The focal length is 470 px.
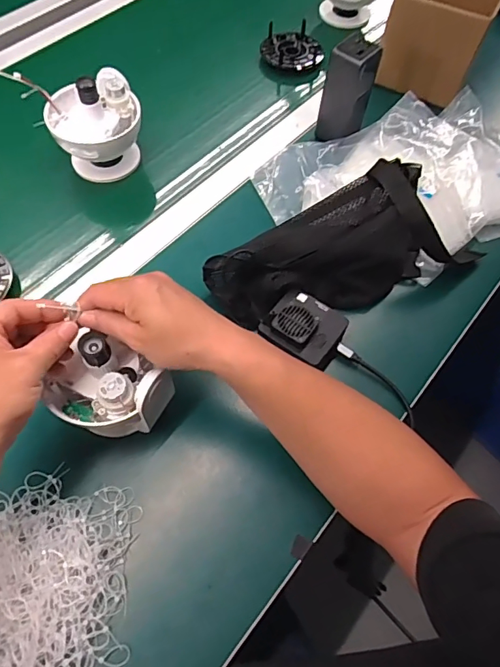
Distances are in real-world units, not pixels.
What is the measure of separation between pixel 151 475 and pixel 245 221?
0.329 metres

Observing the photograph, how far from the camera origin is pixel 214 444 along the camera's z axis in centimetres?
46.9

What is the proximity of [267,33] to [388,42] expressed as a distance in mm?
204

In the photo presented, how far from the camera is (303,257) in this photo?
0.505 meters

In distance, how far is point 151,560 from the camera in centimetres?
41.2

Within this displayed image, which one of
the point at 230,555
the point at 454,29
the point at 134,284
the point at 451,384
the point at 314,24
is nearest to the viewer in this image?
the point at 134,284

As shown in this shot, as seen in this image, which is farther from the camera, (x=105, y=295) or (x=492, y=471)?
(x=492, y=471)

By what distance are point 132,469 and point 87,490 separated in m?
0.044

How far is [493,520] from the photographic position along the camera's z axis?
0.336 meters

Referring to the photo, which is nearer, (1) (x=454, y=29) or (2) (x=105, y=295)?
(2) (x=105, y=295)

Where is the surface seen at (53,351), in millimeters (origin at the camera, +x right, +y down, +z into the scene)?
(-156, 15, 366)

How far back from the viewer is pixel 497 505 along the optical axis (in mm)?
1187

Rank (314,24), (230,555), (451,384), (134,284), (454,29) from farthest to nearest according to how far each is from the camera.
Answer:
(451,384) → (314,24) → (454,29) → (230,555) → (134,284)

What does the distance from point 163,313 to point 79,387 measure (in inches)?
4.79

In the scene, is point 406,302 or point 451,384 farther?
point 451,384

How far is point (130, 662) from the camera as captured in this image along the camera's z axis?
0.372m

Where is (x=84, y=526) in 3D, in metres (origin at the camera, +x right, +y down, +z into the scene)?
(-0.149, 0.173, 0.411)

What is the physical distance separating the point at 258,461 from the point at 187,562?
0.112 m

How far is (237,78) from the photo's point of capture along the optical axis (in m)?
0.771

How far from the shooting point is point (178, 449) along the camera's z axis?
1.515 feet

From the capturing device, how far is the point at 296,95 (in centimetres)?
73.1

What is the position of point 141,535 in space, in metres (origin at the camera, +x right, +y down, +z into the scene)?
(-0.100, 0.185, 0.420)

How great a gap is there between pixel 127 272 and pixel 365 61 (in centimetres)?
38.0
